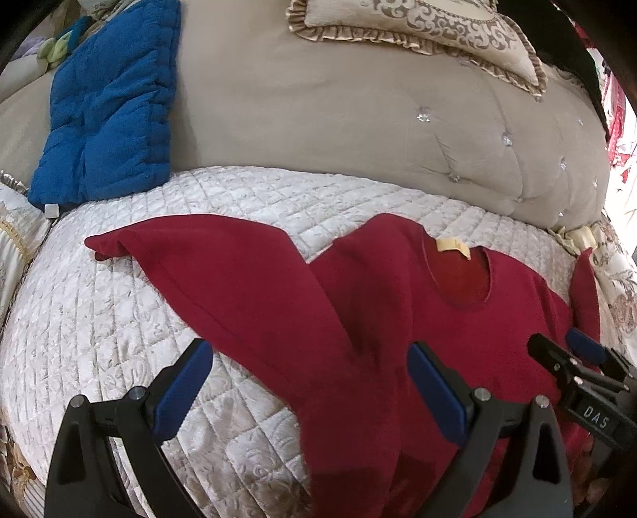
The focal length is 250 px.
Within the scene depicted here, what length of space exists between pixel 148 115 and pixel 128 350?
14.07 inches

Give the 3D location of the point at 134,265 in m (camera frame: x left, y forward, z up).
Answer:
(0.200, 0.228, 0.007)

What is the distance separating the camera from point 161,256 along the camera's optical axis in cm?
20.9

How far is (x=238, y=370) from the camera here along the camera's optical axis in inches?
6.60

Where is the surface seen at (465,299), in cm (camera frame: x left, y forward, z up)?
(-15.1, 20.0, -2.7)

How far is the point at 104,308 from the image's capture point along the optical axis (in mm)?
189

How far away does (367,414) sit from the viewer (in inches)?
5.02

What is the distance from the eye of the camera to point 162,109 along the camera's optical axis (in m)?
0.29

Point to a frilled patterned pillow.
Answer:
(418, 24)

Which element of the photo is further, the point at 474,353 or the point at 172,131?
the point at 172,131

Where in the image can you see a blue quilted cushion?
(111,104)

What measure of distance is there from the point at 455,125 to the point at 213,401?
0.45 metres

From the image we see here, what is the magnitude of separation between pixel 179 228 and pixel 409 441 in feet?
0.90

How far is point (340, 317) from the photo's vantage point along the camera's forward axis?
18.0cm

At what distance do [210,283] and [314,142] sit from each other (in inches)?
11.37

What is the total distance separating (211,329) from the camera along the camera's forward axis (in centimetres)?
18.0

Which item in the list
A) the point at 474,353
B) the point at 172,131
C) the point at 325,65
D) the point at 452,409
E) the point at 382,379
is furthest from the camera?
the point at 172,131

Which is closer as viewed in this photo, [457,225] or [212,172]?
[457,225]

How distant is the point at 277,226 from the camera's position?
0.28 meters
